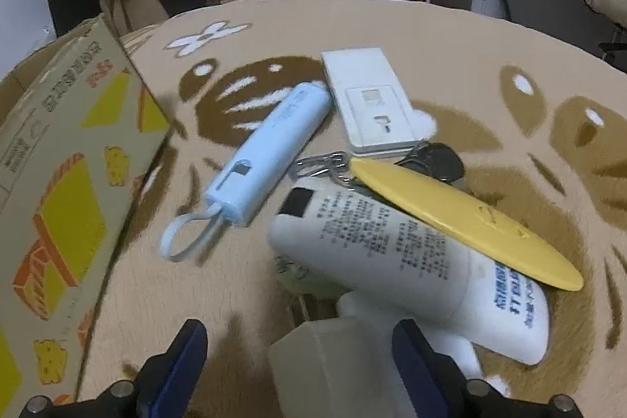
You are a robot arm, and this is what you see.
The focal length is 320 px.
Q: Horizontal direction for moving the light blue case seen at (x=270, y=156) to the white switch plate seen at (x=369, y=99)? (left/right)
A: Right.
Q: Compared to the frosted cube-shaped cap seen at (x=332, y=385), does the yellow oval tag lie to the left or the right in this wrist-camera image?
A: Right.
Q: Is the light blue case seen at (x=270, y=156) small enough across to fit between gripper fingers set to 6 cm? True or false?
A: True.
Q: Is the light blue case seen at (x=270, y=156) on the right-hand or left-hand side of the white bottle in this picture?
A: Left.
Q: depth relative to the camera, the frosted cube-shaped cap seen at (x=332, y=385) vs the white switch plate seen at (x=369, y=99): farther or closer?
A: Closer.
